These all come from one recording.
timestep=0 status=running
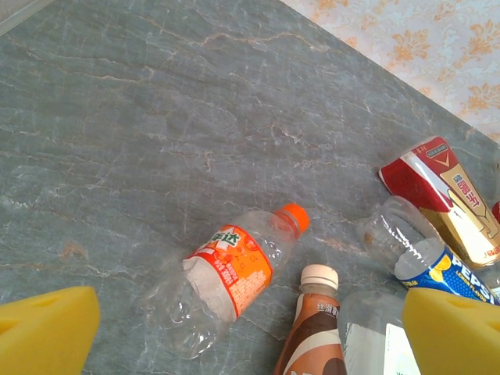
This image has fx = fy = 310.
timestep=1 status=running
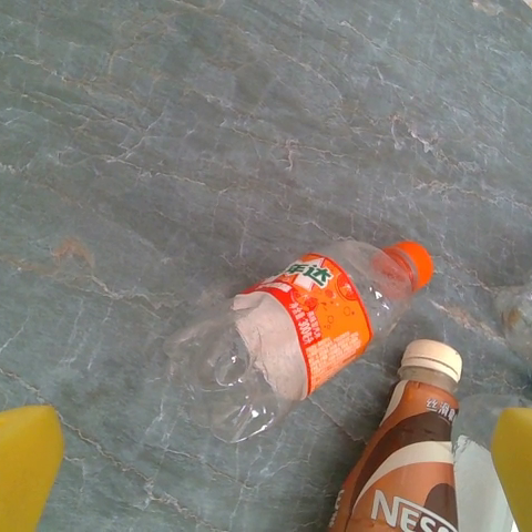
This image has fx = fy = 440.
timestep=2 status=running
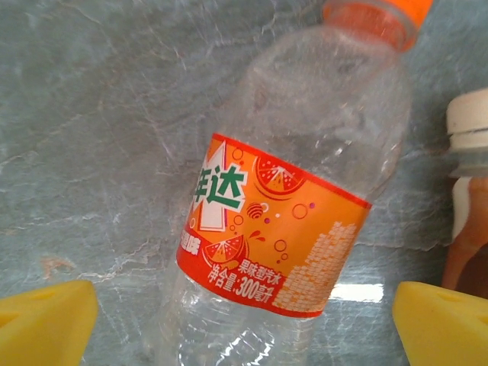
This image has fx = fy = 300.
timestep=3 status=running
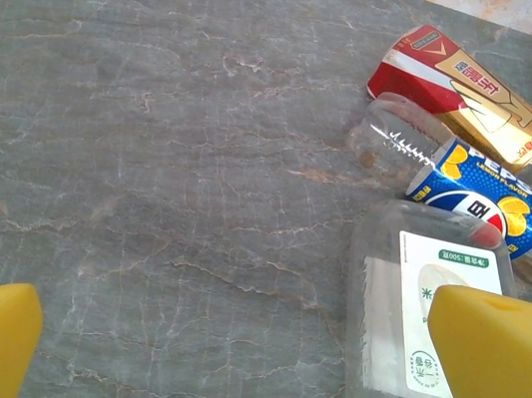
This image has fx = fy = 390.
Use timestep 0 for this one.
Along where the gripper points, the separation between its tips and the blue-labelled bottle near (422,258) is 16 centimeters.
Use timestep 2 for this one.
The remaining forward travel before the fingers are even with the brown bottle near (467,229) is 2 centimeters.
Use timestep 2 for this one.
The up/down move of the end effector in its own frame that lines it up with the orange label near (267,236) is 2 centimeters up.
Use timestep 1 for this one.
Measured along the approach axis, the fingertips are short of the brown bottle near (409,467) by 7 centimeters.
